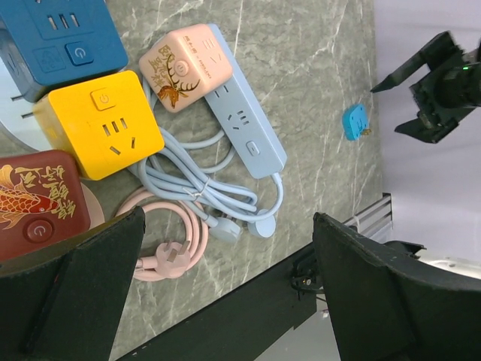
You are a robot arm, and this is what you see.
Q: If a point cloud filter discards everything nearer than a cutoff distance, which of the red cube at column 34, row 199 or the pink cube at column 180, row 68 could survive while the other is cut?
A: the pink cube
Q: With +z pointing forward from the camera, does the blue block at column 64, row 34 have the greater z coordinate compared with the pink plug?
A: no
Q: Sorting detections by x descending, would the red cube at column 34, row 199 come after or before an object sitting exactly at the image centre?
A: after
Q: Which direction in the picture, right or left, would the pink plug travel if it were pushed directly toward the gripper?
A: right
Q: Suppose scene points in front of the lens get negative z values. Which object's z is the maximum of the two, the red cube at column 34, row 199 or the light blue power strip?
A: the red cube
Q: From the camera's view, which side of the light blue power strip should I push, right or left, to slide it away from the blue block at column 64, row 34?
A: left
